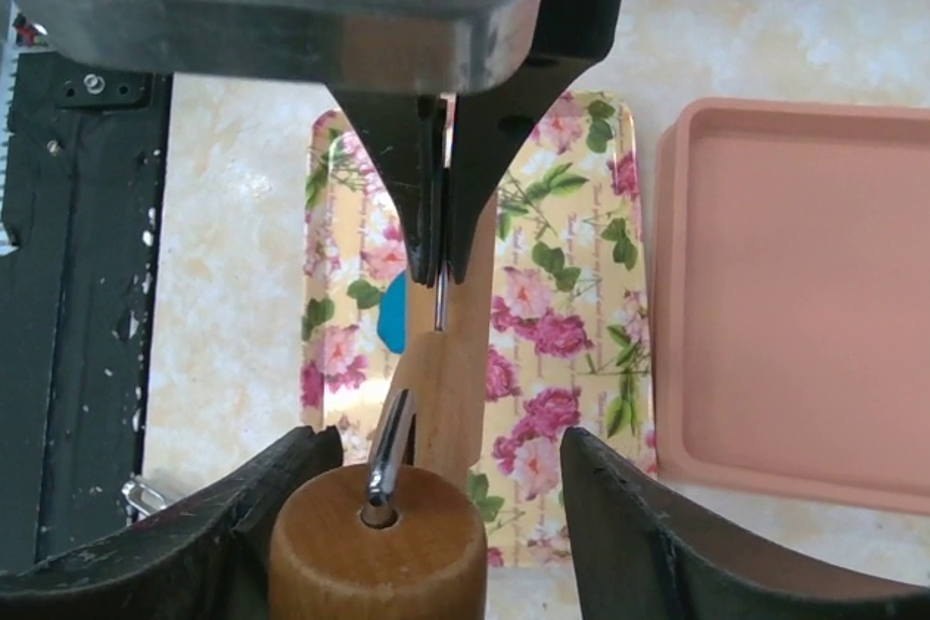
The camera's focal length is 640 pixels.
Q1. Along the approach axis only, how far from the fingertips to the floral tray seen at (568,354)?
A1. 18.0 centimetres.

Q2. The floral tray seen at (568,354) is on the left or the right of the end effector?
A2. Right.

